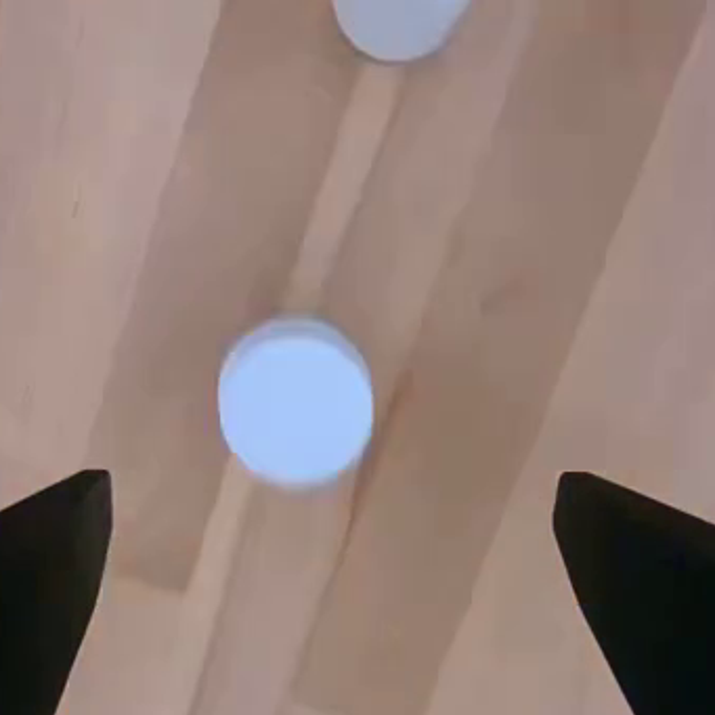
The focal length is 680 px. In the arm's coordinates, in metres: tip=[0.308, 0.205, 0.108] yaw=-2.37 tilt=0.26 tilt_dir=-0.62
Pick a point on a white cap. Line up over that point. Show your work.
White cap: pixel (296, 386)
Where the gripper would land: (330, 445)
Offset right in the image ≈ -0.007 m
Offset up in the image ≈ 0.014 m
Image right, in the arm's axes = (cos(yaw), sin(yaw)) = (cos(-2.37), sin(-2.37)) = (-0.717, -0.697)
Image up, in the arm's axes = (-sin(yaw), cos(yaw)) = (0.697, -0.717)
Move = offset right × image right + offset up × image up = -0.007 × (-0.717, -0.697) + 0.014 × (0.697, -0.717) = (0.015, -0.005) m
New position = tip + move = (0.308, 0.205) + (0.015, -0.005) = (0.323, 0.200) m
Distance to move = √(0.015² + (-0.005)²) = 0.016 m
Lined up before the move (within 0.02 m)? 0.016 < 0.02, so yes
